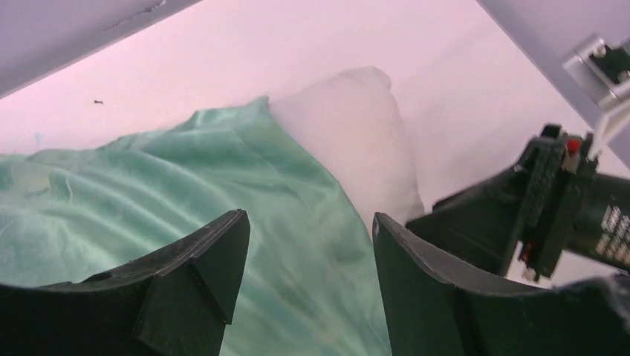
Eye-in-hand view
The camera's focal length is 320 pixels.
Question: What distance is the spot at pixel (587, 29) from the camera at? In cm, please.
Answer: 44.5 cm

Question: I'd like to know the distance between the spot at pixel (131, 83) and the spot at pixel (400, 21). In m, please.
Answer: 0.404 m

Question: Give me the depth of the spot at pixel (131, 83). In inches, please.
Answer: 17.3 in

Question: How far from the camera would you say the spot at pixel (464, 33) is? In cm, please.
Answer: 50.3 cm

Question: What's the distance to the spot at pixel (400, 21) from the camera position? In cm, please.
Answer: 49.8 cm

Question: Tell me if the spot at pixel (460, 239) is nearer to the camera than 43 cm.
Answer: yes

